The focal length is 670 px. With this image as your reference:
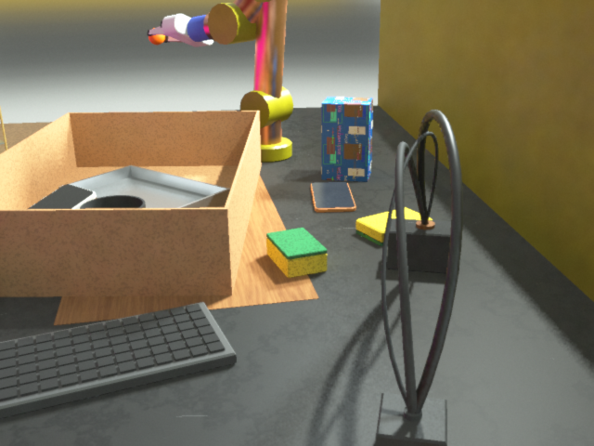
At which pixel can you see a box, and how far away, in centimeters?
(346,138), 129.3 centimeters

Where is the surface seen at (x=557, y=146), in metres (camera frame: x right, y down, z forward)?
(0.358, -0.105, 0.916)

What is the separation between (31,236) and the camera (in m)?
0.842

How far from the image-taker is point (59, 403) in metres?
0.654

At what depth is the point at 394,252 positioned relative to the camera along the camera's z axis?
925 mm

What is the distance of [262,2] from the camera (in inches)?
53.02

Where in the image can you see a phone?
[332, 197]

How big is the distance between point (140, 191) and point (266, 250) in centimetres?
38.1

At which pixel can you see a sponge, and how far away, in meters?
(296, 252), 0.913 meters

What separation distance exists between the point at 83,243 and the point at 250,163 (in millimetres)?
386

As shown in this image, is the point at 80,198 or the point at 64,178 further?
the point at 64,178

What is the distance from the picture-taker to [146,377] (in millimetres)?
682

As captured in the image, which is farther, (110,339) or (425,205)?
(425,205)

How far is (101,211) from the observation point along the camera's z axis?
829mm

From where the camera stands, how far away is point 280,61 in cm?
140.3

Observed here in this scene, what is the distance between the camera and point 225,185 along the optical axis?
1.297 metres

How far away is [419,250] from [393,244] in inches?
1.42

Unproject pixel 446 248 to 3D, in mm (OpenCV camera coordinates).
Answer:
(204, 35, 908)

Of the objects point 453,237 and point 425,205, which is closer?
point 453,237

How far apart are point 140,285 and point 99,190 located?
46.4 cm
